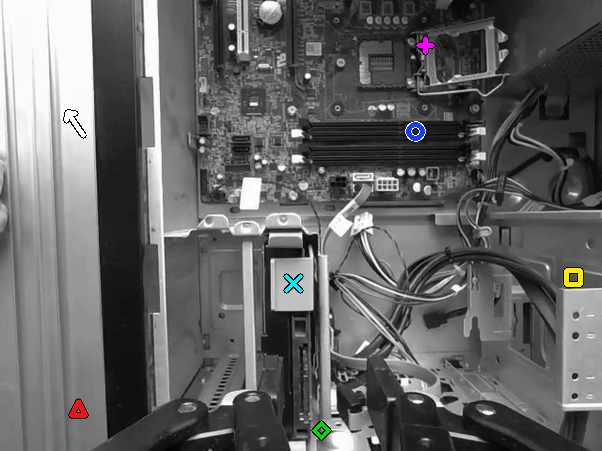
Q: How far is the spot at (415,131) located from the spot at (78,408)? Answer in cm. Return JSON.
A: {"answer_cm": 39.7}
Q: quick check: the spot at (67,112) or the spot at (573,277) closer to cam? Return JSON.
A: {"answer": "spot at (573,277)"}
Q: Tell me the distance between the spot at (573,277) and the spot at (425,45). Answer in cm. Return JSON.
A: {"answer_cm": 21.4}
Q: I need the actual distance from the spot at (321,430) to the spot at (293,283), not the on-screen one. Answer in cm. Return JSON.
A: {"answer_cm": 8.4}
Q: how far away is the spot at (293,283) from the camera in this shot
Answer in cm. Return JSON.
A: {"answer_cm": 18.2}
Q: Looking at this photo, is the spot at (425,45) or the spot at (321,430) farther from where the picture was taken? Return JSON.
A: {"answer": "spot at (425,45)"}
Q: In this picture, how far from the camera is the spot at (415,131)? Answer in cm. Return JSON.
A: {"answer_cm": 31.3}
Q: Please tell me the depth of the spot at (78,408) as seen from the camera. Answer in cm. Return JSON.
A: {"answer_cm": 34.6}
